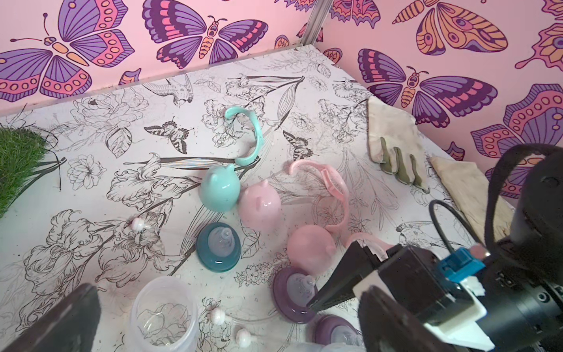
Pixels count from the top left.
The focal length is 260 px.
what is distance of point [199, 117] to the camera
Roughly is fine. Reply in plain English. About 0.53 m from the camera.
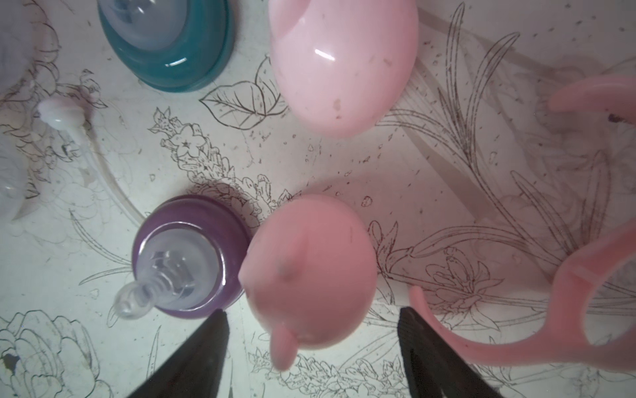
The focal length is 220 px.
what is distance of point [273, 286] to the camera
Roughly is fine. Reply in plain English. About 0.09 m from the camera.
